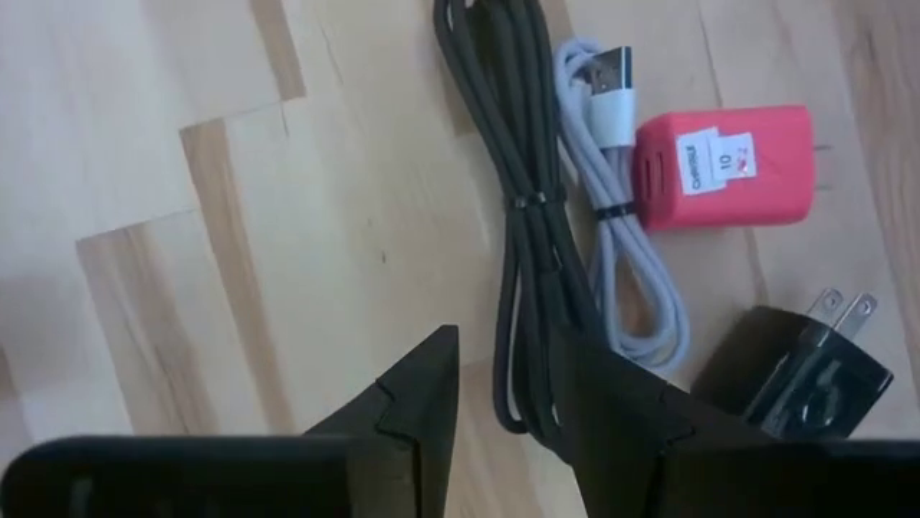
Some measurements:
Q1. How wide should I open the fingers to get around the pink charger, in inches? Answer in JSON.
A1. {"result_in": 1.2}

Q2. I'm wondering how far the pink charger near 723,160 is from the small black adapter near 791,376. Answer in inches. Answer in JSON.
A2. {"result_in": 2.5}

